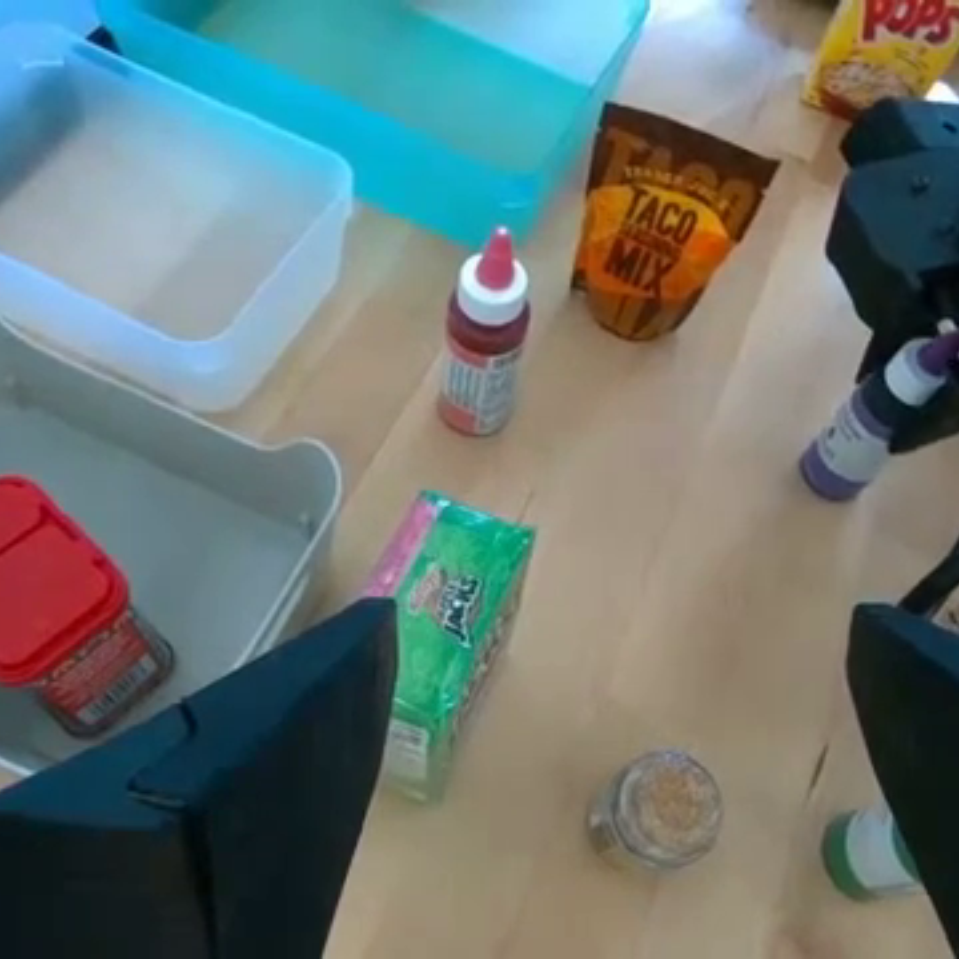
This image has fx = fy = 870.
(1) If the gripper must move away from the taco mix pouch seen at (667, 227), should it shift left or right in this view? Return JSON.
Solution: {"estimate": "left"}
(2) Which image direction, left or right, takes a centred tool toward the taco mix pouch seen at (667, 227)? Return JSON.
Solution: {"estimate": "right"}
